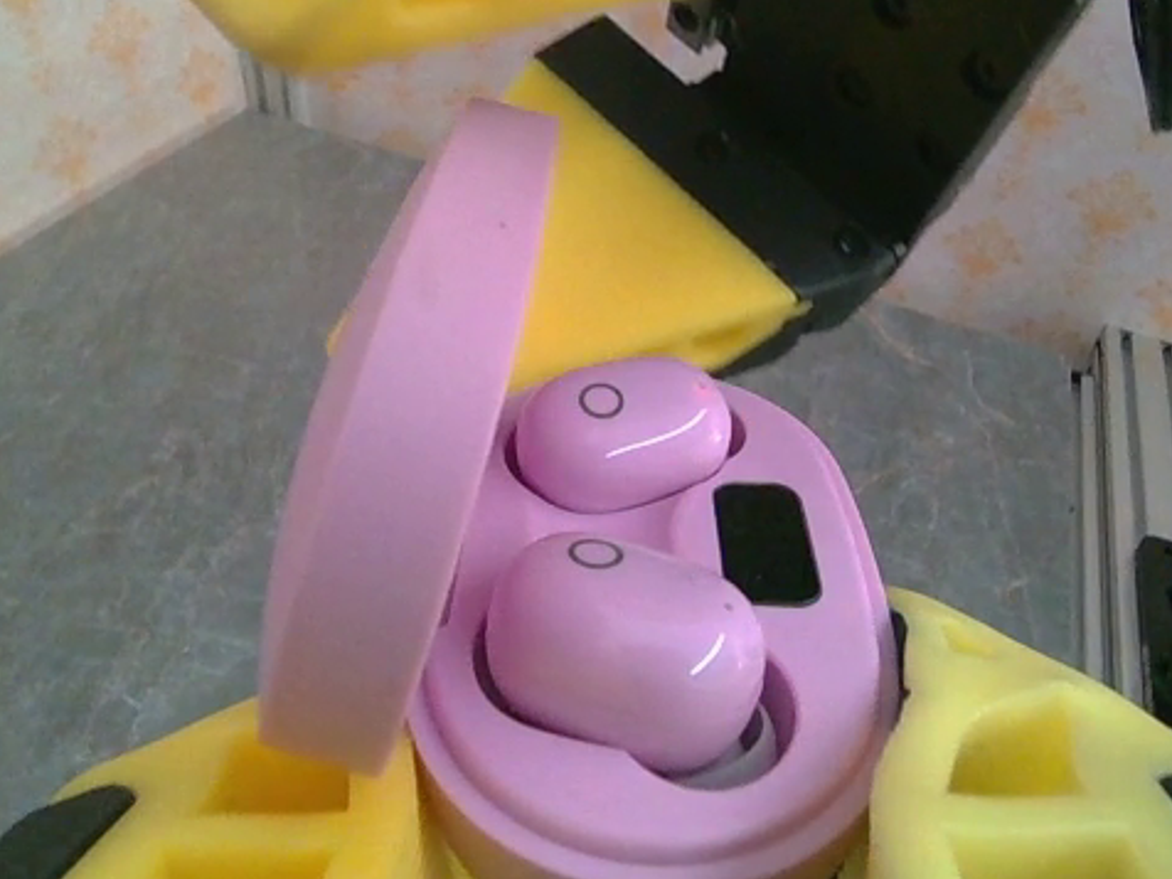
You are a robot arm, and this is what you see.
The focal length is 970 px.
true length of the pink earbud at (624, 646) - 2.1 cm.
the pink earbud at (624, 646) real width - 1.4 cm.
the lid depth (from camera) - 5.1 cm.
